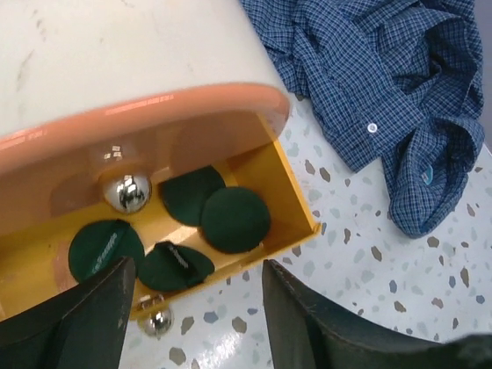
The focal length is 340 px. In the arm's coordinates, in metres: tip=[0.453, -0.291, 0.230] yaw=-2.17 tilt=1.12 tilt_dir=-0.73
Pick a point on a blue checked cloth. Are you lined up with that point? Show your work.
Blue checked cloth: pixel (387, 65)
Spot straight below the gripper: (166, 278)
Offset right in the image ~ 0.278 m
Offset up in the image ~ 0.274 m
Image right, in the arm's axes = (cos(yaw), sin(yaw)) = (cos(-2.17), sin(-2.17)) = (-0.564, -0.826)
Image up, in the arm's axes = (-sin(yaw), cos(yaw)) = (0.826, -0.564)
Move = offset right * image right + offset up * image up = 0.278 * (-0.564, -0.826) + 0.274 * (0.826, -0.564) = (0.070, -0.384) m
New position = tip + move = (0.453, -0.291) + (0.070, -0.384) = (0.523, -0.675) m
Length of the move = sqrt(0.070**2 + (-0.384)**2) = 0.390 m
Lined up (within 0.02 m)? 0.390 >= 0.02, so no
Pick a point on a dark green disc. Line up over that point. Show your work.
Dark green disc: pixel (104, 241)
Spot straight below the gripper: (166, 278)
Offset right in the image ~ -0.044 m
Offset up in the image ~ 0.026 m
Image right, in the arm's axes = (cos(yaw), sin(yaw)) = (cos(-2.17), sin(-2.17)) = (-0.564, -0.826)
Image up, in the arm's axes = (-sin(yaw), cos(yaw)) = (0.826, -0.564)
Move = offset right * image right + offset up * image up = -0.044 * (-0.564, -0.826) + 0.026 * (0.826, -0.564) = (0.046, 0.022) m
New position = tip + move = (0.453, -0.291) + (0.046, 0.022) = (0.499, -0.269) m
Length of the move = sqrt(0.046**2 + 0.022**2) = 0.051 m
Lined up before moving (within 0.02 m)? 0.051 >= 0.02, so no
